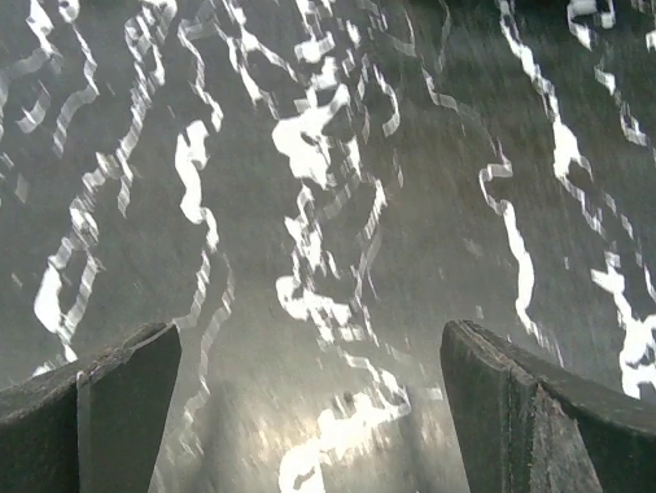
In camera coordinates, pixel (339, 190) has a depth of 232 millimetres.
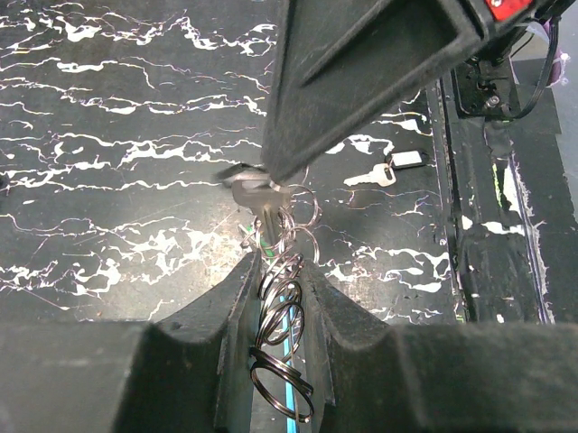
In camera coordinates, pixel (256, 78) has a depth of 403 millimetres.
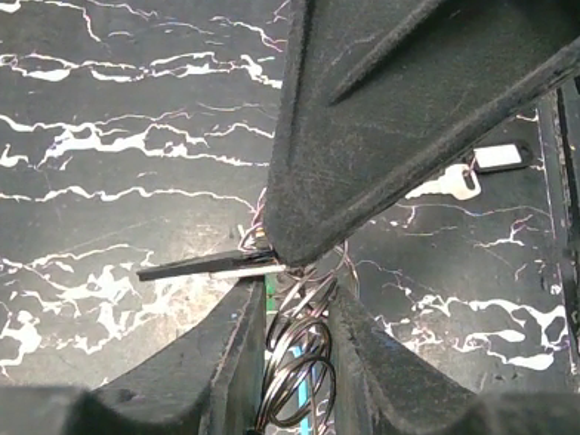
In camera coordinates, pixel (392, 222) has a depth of 364 millimetres.
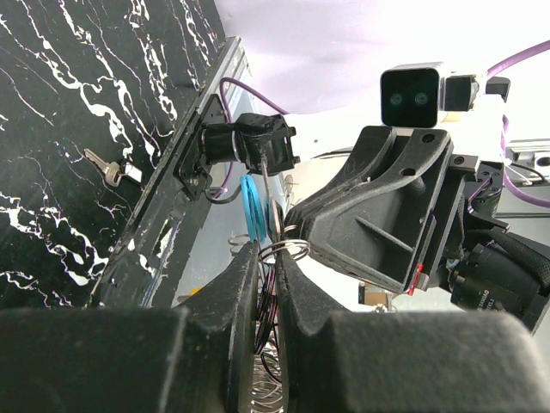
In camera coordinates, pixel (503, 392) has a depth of 28 millimetres.
